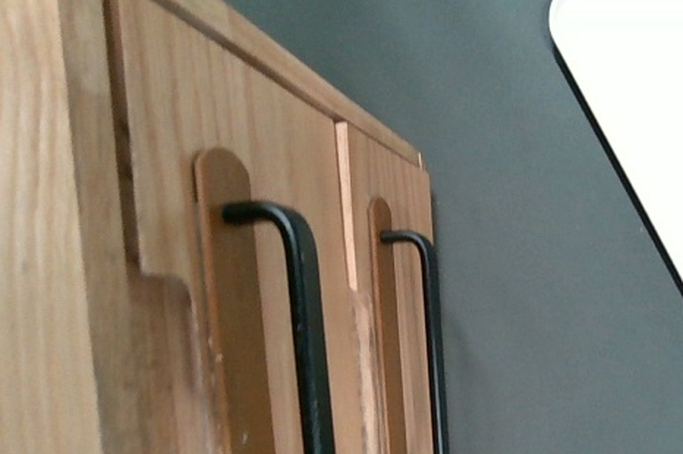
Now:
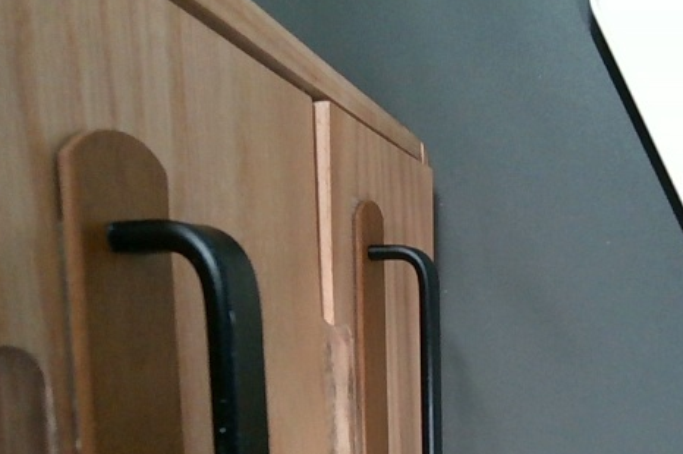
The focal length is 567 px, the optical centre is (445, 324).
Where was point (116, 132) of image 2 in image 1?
[221, 148]
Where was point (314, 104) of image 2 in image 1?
[335, 125]
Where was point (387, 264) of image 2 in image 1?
[395, 246]
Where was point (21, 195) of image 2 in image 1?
[177, 187]
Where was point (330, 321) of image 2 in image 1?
[354, 289]
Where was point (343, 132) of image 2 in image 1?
[358, 145]
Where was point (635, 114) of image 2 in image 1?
[592, 120]
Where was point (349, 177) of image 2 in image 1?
[363, 180]
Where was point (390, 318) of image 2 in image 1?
[399, 291]
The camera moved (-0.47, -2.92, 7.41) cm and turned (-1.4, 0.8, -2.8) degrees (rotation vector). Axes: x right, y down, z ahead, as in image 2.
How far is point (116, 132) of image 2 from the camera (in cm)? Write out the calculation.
In image 1: (221, 148)
Lens distortion: small
Corrected for the turn = (221, 148) rotated by (1.4, -0.8, 2.8) degrees = (219, 121)
Disparity in x = 219 - 116 = 103 px
Pixels from centre = 219 - 445 = -226 px
Depth = (focal length · move right - pixels from centre · move ahead) / disparity = (567 · (-0.47) - (-226) · 7.41) / 103 = (-266.49 - (-1674.66)) / 103 = 1408.17 / 103 = 13.7 cm
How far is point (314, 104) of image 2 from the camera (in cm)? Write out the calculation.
In image 1: (335, 125)
Lens distortion: small
Corrected for the turn = (335, 125) rotated by (1.4, -0.8, 2.8) degrees = (336, 103)
Disparity in x = 336 - 314 = 22 px
Pixels from centre = 336 - 445 = -109 px
Depth = (focal length · move right - pixels from centre · move ahead) / disparity = (567 · (-0.47) - (-109) · 7.41) / 22 = (-266.49 - (-807.69)) / 22 = 541.2 / 22 = 24.6 cm
